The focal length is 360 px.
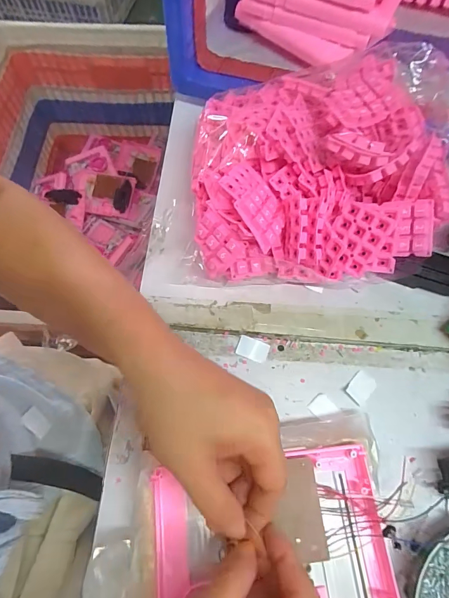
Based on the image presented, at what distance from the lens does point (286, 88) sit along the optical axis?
372 millimetres

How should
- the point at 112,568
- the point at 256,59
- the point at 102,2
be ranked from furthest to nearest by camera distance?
the point at 102,2
the point at 256,59
the point at 112,568

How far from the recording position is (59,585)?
1.063 ft

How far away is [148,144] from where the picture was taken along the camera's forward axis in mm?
1233

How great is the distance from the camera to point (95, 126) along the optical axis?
1206 millimetres

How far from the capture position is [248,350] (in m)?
0.352

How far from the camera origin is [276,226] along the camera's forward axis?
1.038 ft

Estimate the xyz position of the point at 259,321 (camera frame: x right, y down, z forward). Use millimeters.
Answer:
(34, 23, 354)

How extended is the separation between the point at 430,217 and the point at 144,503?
1.095 feet

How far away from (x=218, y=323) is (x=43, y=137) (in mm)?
1239

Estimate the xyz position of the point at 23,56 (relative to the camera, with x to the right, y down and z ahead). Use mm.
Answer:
(-570, -686, 1006)

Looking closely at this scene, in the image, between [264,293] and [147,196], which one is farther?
[147,196]

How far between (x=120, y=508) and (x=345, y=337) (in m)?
0.253

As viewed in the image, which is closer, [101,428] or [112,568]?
[112,568]

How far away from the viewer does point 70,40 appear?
0.976 meters

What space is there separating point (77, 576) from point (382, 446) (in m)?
0.302

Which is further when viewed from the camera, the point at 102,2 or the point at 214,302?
the point at 102,2

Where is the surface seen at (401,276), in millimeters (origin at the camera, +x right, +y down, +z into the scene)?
(180, -23, 367)

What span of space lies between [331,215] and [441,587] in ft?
1.040

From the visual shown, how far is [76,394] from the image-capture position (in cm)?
40.4

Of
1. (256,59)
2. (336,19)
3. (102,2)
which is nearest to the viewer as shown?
(336,19)

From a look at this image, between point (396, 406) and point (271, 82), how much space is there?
347 mm

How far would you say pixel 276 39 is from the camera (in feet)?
1.493
